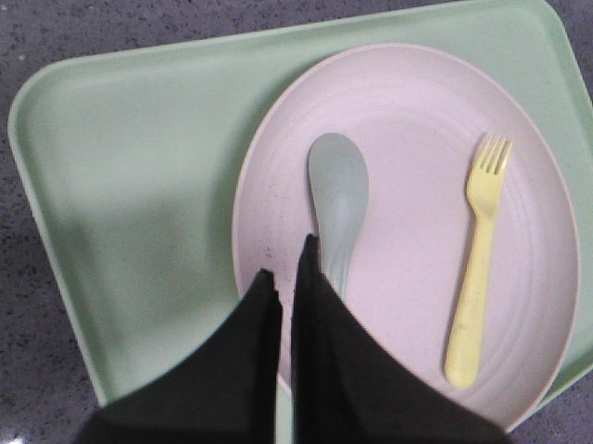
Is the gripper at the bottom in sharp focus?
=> No, it looks dark and blurry
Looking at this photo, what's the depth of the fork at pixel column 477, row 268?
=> about 28.2 cm
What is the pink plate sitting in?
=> A pale green tray
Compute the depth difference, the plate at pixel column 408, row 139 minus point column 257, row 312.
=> about 18.8 cm
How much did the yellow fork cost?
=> I can't tell its price from a photo.
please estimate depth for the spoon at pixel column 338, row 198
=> about 24.2 cm
